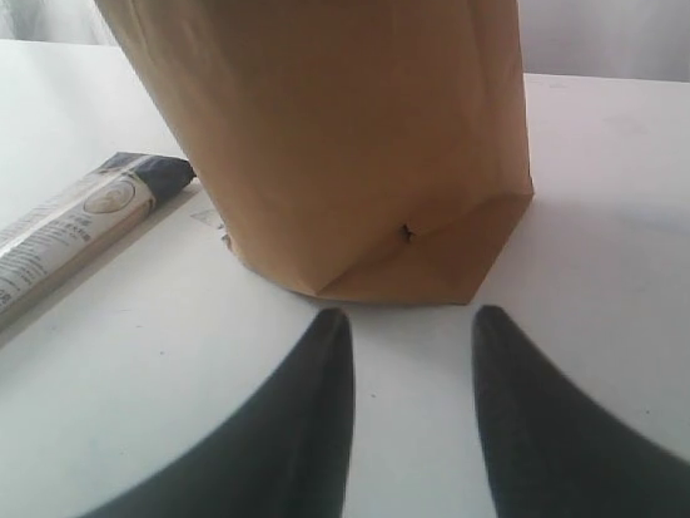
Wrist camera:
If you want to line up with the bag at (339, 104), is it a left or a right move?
Horizontally, the bag at (339, 104) is offset from the gripper to the left.
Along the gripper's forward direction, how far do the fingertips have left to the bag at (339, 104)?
The fingertips would come level with the bag at (339, 104) after a forward move of 195 mm.
